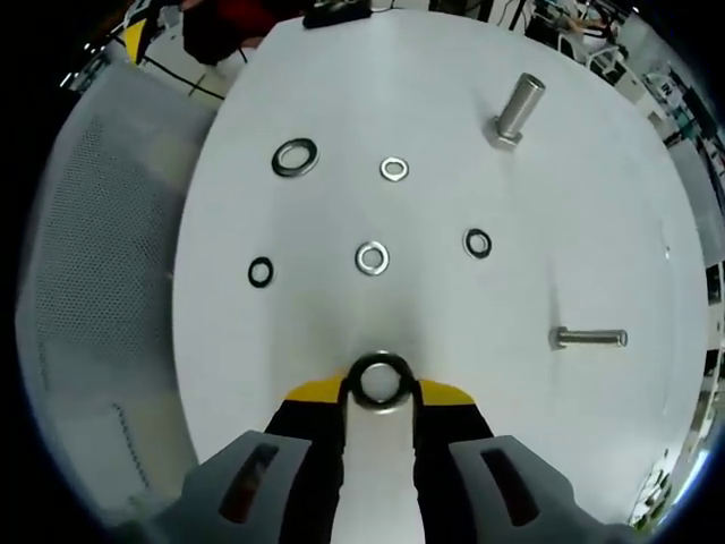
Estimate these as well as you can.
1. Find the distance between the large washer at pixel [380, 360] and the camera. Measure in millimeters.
Around 124 mm.
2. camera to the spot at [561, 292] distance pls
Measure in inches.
Somewhere near 5.1 in.
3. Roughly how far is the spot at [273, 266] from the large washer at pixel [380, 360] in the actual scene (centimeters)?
Looks like 8.2 cm.
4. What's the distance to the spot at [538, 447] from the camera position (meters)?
Approximately 0.109 m.
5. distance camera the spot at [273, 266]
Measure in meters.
It's about 0.136 m away.
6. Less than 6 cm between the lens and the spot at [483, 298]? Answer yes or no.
No
